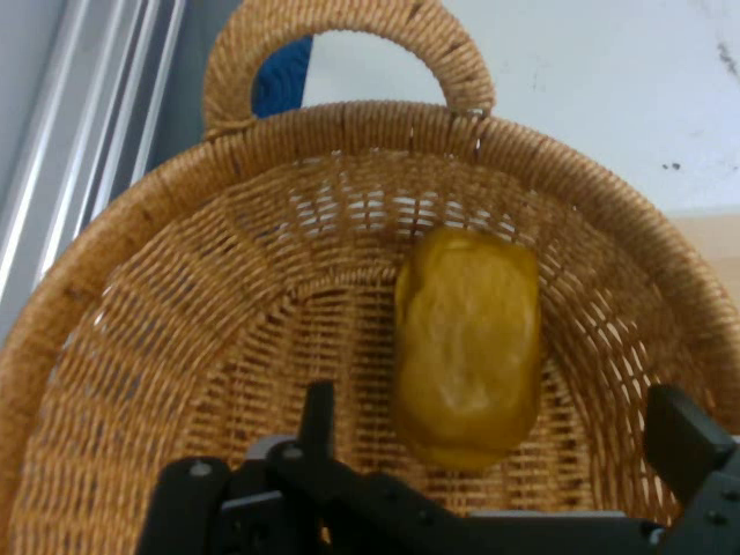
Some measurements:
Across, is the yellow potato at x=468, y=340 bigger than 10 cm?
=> No.
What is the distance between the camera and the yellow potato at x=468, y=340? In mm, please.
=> 246 mm.
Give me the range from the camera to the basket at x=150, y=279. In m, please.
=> 0.291 m.
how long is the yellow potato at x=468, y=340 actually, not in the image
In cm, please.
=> 8.8 cm.
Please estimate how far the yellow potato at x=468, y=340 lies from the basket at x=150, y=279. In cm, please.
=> 13.5 cm.
